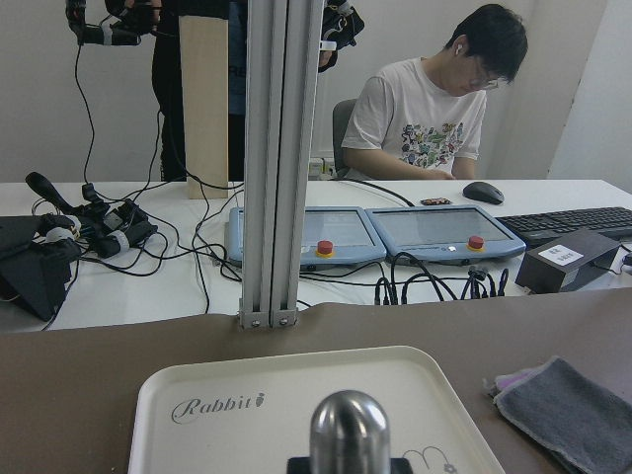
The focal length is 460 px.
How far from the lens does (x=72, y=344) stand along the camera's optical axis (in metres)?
0.493

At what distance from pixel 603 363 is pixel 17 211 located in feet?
3.516

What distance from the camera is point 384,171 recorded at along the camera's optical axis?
1.525 metres

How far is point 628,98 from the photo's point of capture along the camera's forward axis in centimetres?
208.2

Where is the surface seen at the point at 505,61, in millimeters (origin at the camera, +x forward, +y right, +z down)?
(1370, 563, -532)

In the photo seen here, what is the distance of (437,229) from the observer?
1.003 metres

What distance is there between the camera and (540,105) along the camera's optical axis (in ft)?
7.149

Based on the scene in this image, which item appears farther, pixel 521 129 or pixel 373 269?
pixel 521 129

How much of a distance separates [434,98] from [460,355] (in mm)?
1203

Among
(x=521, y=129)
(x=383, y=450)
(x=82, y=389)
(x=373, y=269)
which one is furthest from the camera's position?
(x=521, y=129)

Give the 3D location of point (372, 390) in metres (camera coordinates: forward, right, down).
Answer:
(0.473, 0.058, 0.155)

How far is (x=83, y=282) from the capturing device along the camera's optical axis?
768 millimetres

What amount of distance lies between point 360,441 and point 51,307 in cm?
67.0

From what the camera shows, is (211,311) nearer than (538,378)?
No

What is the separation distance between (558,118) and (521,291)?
5.158ft

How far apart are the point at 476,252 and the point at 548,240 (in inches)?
8.75

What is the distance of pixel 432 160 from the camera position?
162.8 cm

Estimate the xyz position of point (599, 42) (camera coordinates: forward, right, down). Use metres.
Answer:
(1.901, 1.180, -0.820)

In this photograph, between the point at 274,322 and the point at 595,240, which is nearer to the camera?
the point at 274,322

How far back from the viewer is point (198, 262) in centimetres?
84.2

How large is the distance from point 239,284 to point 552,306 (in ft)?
1.622

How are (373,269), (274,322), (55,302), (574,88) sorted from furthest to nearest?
1. (574,88)
2. (373,269)
3. (55,302)
4. (274,322)

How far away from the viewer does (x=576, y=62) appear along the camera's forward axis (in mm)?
1976
